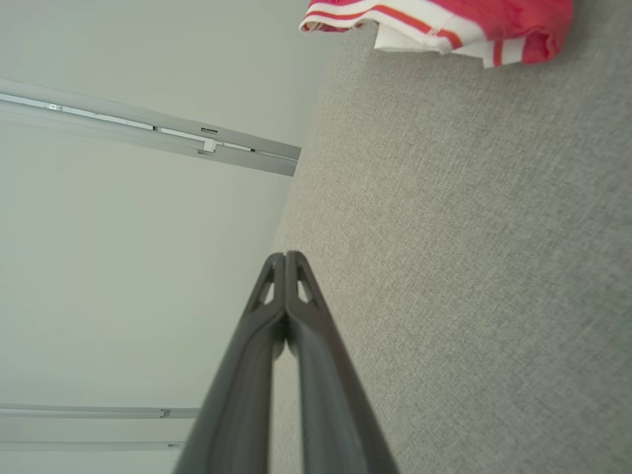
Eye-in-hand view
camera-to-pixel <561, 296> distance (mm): 137
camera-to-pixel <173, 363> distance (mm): 926
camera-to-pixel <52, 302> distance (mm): 719
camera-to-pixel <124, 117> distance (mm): 575
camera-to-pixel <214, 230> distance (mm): 753
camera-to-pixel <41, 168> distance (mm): 576
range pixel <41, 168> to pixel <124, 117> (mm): 206
